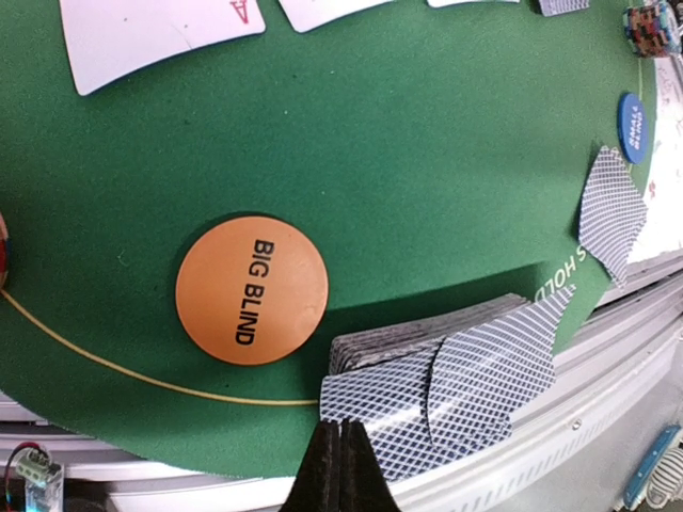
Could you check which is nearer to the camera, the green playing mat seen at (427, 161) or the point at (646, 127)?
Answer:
the green playing mat seen at (427, 161)
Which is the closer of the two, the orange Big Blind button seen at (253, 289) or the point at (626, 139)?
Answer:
the orange Big Blind button seen at (253, 289)
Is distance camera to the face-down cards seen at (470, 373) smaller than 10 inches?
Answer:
yes
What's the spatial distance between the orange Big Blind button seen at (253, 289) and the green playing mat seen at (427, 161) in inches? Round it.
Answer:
3 inches
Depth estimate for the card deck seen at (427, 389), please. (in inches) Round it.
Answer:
5 inches
